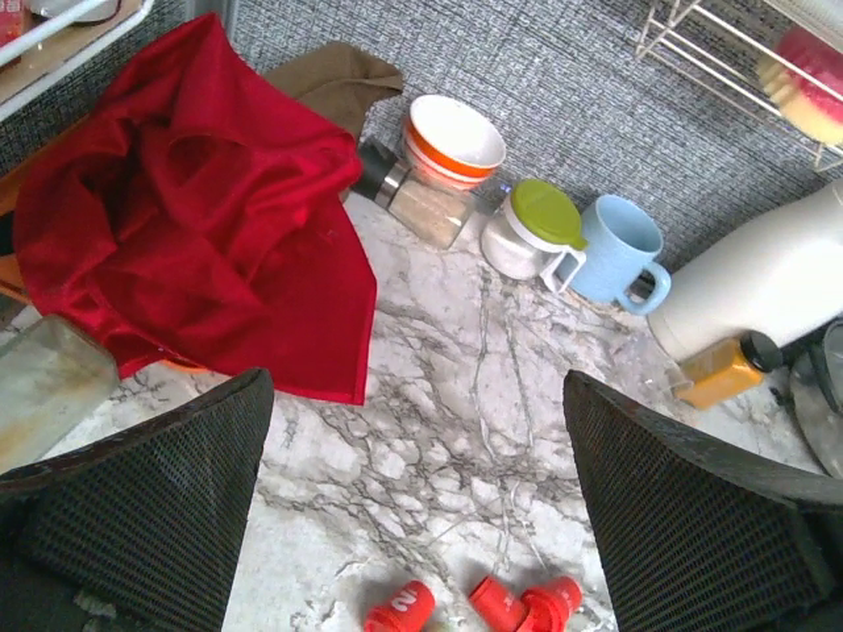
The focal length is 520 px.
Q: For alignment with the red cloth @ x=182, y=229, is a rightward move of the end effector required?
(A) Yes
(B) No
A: (B)
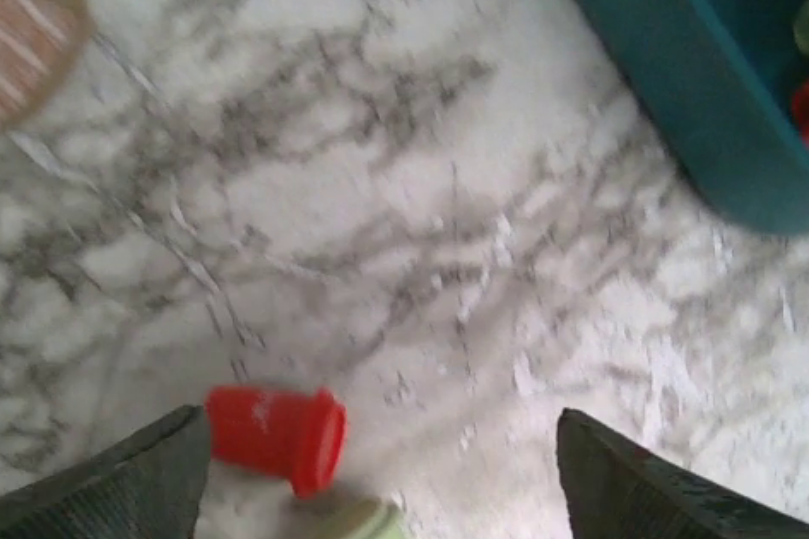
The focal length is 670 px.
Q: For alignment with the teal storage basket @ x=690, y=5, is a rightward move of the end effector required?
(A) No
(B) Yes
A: (B)
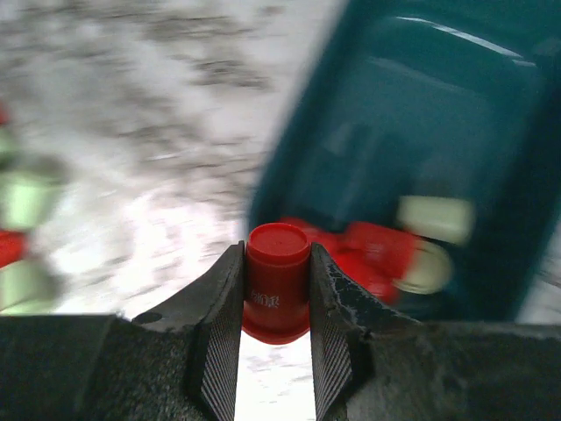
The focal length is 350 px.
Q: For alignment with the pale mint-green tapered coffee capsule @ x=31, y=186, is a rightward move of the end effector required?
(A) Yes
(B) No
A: (B)
